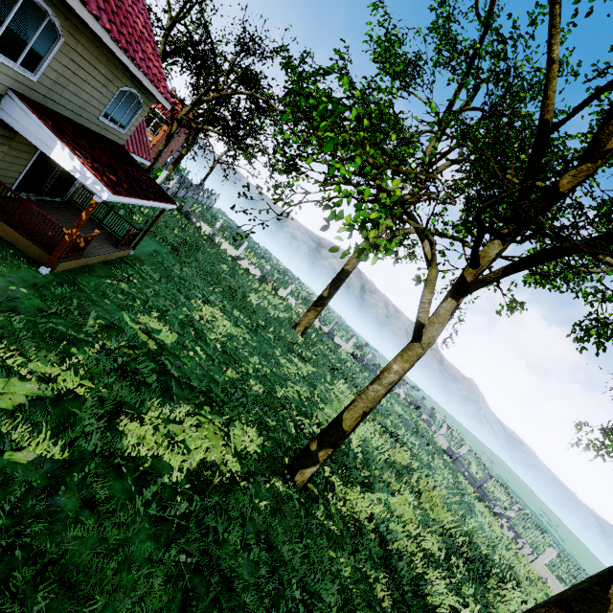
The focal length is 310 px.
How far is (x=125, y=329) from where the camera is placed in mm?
9648

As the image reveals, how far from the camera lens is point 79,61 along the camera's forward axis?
8.71 m

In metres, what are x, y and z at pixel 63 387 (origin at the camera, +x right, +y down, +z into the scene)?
(-5.14, 1.71, 6.48)

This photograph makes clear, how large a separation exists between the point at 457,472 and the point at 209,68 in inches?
1555

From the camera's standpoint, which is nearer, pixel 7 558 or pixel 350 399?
pixel 7 558

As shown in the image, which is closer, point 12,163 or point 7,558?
point 7,558

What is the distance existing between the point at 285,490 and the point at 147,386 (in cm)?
502

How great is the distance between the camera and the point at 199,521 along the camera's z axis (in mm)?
6379

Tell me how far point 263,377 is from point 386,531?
7.56m

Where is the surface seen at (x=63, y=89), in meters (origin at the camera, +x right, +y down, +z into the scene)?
(-7.09, -6.34, 8.95)

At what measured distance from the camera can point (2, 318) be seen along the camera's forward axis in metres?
6.79

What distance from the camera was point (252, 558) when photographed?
6559mm

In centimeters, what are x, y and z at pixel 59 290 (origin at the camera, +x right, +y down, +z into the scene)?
(-709, -45, 880)

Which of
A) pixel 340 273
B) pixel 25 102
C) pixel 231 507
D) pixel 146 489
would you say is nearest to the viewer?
pixel 146 489

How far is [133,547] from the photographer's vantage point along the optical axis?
5102mm

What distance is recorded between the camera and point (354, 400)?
989 cm

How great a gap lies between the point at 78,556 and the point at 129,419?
288 cm

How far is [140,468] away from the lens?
630 cm

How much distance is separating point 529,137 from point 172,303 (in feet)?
70.0

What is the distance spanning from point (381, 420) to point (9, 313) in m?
21.5

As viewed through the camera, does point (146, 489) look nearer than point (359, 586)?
Yes

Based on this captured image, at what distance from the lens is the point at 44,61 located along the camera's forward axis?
7.89 m

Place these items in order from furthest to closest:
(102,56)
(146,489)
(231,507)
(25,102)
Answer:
(102,56), (25,102), (231,507), (146,489)
